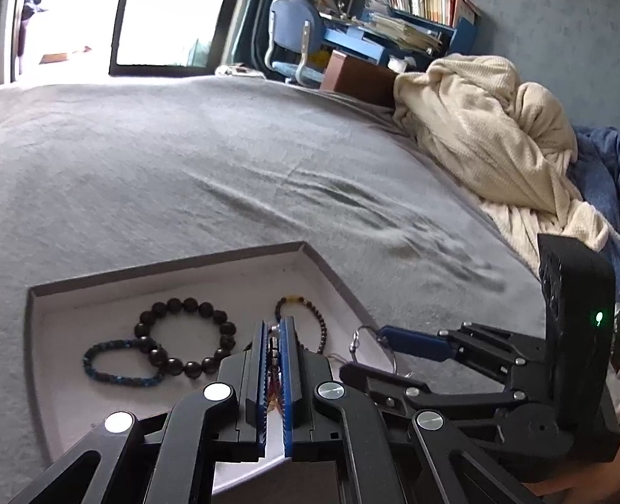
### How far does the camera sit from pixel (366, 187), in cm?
About 63.2 cm from the camera.

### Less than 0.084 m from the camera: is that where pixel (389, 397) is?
No

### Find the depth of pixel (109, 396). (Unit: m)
The depth is 0.186 m.

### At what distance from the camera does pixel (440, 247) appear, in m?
Roughly 0.568 m.

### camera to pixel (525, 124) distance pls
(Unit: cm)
About 80.3 cm from the camera.

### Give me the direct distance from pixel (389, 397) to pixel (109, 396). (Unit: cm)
About 19.7 cm.

